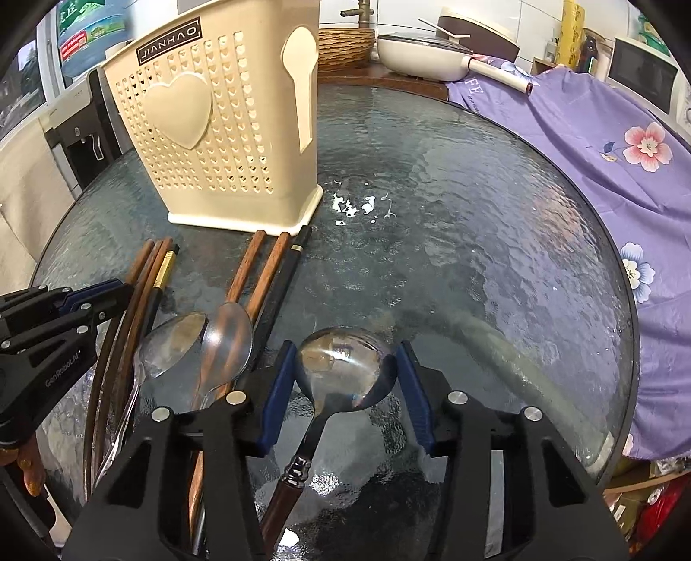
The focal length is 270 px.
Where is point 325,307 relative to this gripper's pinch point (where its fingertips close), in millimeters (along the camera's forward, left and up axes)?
(19, 12, 20)

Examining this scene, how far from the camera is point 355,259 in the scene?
169 millimetres

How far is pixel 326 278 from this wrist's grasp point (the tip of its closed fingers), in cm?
4.9

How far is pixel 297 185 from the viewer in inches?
6.27

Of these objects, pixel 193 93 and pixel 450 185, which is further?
pixel 450 185

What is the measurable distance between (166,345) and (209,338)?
3.2cm

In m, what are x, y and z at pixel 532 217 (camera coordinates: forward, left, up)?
(0.202, -0.178, 0.058)

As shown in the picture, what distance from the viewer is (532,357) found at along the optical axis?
125 millimetres

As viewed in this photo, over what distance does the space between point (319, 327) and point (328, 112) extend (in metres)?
0.345

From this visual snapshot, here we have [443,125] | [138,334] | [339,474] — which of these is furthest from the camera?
[443,125]

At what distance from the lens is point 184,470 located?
5.0 cm

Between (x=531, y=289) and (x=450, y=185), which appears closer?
(x=531, y=289)

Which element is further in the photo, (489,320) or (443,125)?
(443,125)

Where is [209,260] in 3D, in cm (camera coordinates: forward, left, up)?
(16.9, 9.5, 1.2)

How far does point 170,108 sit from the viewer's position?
105 mm

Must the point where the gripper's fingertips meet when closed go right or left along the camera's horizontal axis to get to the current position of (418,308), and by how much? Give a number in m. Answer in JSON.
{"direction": "right", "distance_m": 0.041}

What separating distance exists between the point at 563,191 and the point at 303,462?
0.384 metres

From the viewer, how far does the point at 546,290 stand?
0.154 meters

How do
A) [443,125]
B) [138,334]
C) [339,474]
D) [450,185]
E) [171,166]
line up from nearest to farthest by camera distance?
[339,474], [138,334], [171,166], [450,185], [443,125]

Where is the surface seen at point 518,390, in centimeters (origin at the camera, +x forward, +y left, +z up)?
(11.4, -9.5, -6.2)

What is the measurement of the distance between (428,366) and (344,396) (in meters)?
0.048

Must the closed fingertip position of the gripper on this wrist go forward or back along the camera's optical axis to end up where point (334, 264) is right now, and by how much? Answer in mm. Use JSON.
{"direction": "forward", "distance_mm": 37}

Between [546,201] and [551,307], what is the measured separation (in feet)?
0.500

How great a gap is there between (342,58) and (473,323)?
0.774m

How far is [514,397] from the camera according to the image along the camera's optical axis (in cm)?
11.2

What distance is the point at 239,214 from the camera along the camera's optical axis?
175 millimetres

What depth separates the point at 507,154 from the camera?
0.936 ft
